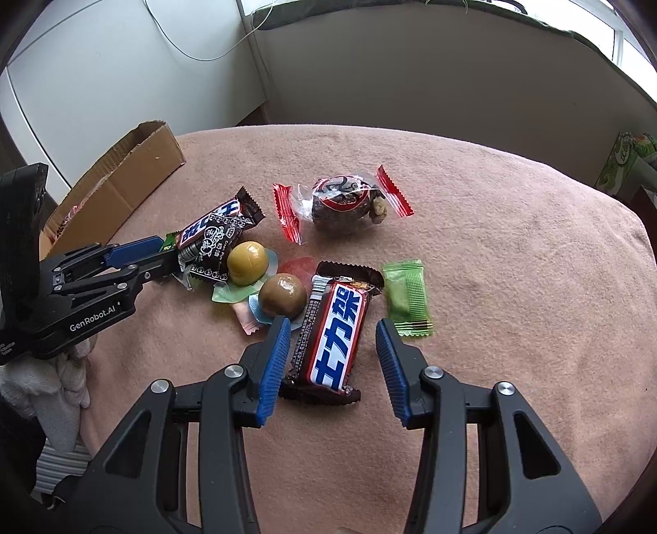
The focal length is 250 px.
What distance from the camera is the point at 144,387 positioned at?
0.123m

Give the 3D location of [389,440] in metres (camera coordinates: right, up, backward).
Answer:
(0.028, -0.087, -0.096)

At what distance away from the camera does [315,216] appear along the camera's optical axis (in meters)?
0.153

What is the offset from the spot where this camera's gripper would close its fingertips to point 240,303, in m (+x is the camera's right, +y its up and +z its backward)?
(-0.056, 0.010, -0.017)

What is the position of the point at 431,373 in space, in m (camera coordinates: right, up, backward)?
(0.033, -0.037, -0.073)

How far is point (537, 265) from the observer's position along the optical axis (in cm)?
13.1

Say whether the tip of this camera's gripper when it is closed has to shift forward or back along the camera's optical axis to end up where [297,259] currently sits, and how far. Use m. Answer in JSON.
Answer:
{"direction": "forward", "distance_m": 0.030}

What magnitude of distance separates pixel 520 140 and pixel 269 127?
25.18 inches

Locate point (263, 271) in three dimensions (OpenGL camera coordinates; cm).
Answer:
(-4.2, -0.8, -15.5)

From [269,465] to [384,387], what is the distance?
0.074 meters

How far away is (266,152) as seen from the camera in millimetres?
245

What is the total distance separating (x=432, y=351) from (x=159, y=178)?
33.8 centimetres

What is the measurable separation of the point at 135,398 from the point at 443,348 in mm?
204

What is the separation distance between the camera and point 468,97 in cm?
46.4

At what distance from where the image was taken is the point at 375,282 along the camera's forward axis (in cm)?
13.6

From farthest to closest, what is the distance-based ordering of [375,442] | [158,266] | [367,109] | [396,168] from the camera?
[367,109] → [396,168] → [158,266] → [375,442]

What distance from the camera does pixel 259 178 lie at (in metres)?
0.221

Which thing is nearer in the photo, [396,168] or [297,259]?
[297,259]

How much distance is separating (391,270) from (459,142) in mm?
170

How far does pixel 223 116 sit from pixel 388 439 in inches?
29.08

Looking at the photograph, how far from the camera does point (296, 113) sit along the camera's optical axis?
70.4 centimetres

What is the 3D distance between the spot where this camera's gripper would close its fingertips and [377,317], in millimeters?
26

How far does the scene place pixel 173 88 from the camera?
388 mm

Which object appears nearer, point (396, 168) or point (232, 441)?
point (232, 441)

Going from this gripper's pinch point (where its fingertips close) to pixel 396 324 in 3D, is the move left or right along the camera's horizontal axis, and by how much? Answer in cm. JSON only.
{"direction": "right", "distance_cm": 3.4}

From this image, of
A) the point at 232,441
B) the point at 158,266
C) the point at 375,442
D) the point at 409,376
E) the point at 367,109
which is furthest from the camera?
the point at 367,109

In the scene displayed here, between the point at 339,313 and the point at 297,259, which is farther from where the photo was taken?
the point at 297,259
